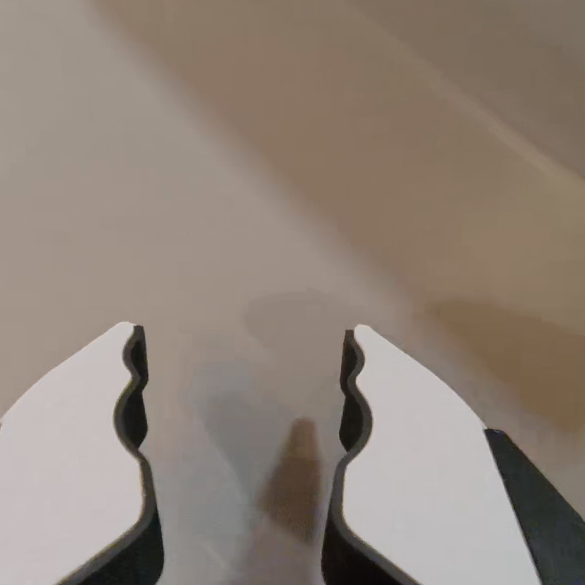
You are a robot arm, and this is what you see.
The estimated depth of the surface at (167, 395) from the camera is 6.6 inches.
Of the surface at (381, 165) and the surface at (40, 38), the one farther from the camera is the surface at (40, 38).
In the real scene, the surface at (381, 165) and the surface at (472, 294) are separated by 2.2 inches, point to point.
The surface at (95, 268) is at a depth of 7.3 inches.
The distance between the lens and the surface at (498, 453) is 3.4 inches.
